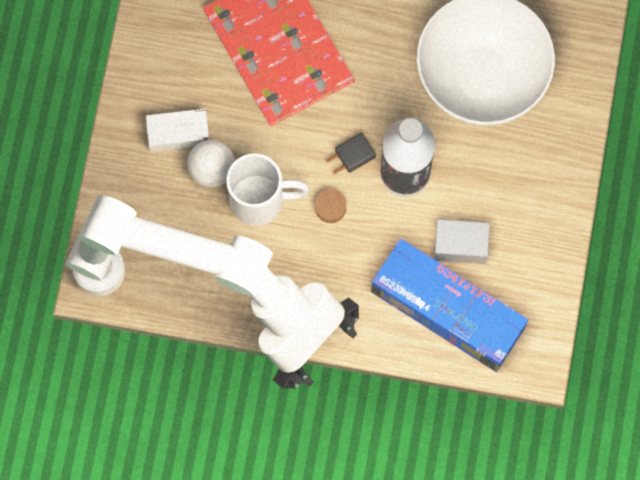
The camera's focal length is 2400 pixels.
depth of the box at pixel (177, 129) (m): 3.28
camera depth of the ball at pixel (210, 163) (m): 3.24
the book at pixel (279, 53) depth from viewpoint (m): 3.33
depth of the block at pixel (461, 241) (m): 3.23
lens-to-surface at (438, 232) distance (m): 3.23
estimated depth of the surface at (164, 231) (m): 2.94
